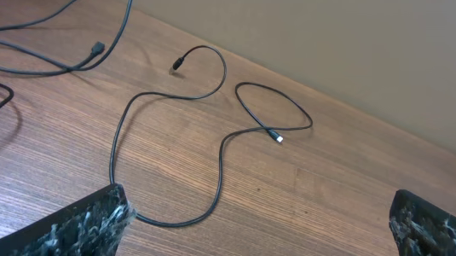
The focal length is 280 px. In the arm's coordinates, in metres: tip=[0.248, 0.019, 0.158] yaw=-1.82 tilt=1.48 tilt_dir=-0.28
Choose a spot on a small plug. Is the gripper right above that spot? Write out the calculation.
Small plug: pixel (273, 133)
Where the gripper would land: below the picture
Gap right in the picture ≈ 0.085 m
Gap up in the picture ≈ 0.280 m
Picture right, in the arm's axes = (cos(yaw), sin(yaw)) = (cos(-1.82), sin(-1.82)) = (-0.247, -0.969)
Picture up, in the arm's axes = (-sin(yaw), cos(yaw)) = (0.969, -0.247)
Move = gap right × picture right + gap up × picture up = 0.085 × (-0.247, -0.969) + 0.280 × (0.969, -0.247) = (0.250, -0.152) m
Target = tip + move = (0.248, 0.019) + (0.250, -0.152) = (0.498, -0.133) m
Distance to move = √(0.250² + (-0.152)²) = 0.293 m
Lined up (within 0.02 m)? 0.293 ≥ 0.02, so no
